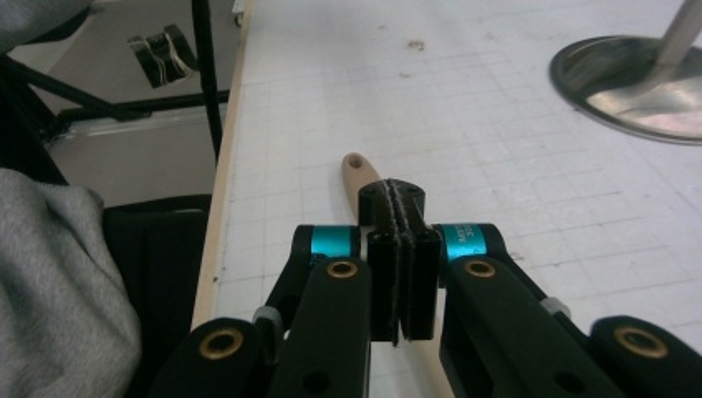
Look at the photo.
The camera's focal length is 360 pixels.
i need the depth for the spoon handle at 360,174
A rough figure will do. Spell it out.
two hundred twenty-three millimetres
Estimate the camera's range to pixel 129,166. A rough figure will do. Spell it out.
one thousand two hundred five millimetres
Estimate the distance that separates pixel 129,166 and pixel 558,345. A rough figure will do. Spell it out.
one thousand three hundred ninety-seven millimetres
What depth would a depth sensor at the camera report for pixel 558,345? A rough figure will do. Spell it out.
forty-nine millimetres
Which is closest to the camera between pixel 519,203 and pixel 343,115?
pixel 519,203
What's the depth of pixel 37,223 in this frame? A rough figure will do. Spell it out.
two hundred sixty-two millimetres
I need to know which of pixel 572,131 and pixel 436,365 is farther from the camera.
pixel 572,131
